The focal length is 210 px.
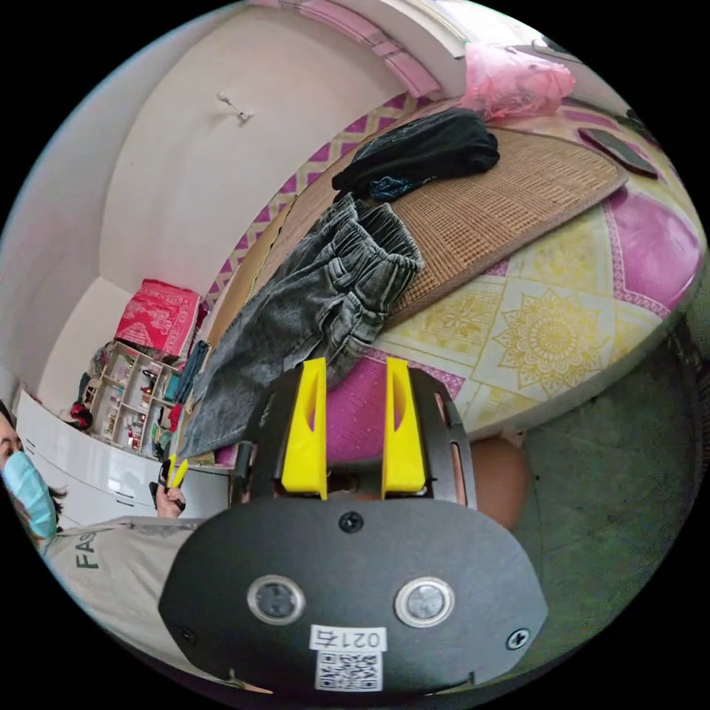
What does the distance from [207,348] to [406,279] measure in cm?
130.4

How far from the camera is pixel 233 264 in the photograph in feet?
7.969

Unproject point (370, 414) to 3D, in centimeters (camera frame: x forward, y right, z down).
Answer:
(26.0, 1.8, 6.7)

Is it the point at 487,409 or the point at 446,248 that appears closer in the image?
the point at 487,409

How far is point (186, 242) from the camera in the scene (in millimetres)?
1985

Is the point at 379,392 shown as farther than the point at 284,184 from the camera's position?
No

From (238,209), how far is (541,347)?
287.8cm

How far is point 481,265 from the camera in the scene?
22.9cm

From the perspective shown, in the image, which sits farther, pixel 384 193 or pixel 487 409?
pixel 384 193

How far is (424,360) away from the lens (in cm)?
24.9

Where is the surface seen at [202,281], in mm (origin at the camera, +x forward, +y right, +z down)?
(2567, -2378, -1223)

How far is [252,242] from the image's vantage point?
2.208 m

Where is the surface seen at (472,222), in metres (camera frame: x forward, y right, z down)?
(0.254, 0.178, -0.214)

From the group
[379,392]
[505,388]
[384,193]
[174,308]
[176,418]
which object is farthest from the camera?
[174,308]

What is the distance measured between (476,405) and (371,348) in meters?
0.167

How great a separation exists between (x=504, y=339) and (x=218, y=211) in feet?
9.781

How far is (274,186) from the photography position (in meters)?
1.686

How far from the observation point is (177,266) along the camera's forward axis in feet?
7.350

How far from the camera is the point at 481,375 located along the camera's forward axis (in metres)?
0.197

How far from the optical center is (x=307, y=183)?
5.515 feet

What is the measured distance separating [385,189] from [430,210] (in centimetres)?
18.0

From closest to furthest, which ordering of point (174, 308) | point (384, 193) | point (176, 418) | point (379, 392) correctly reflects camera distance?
point (379, 392), point (384, 193), point (176, 418), point (174, 308)

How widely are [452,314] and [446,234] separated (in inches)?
5.94
